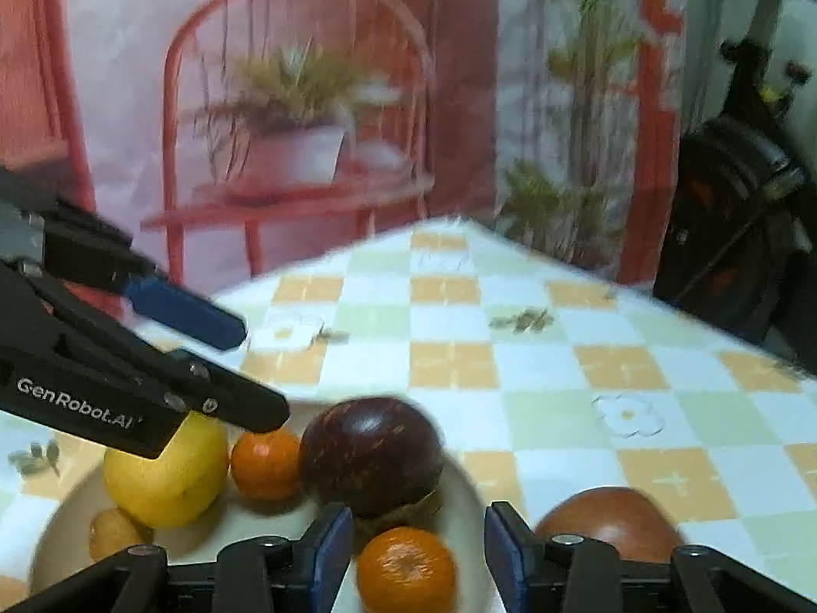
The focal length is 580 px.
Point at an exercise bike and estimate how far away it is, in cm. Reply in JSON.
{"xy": [758, 259], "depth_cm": 95.1}
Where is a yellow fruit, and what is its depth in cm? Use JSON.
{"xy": [162, 492], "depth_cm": 21.7}
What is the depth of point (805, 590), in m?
0.202
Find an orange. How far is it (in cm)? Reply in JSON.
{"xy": [407, 570], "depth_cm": 19.2}
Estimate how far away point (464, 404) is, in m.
0.328
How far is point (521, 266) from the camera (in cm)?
49.4
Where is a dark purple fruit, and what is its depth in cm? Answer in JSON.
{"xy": [372, 455], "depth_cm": 21.4}
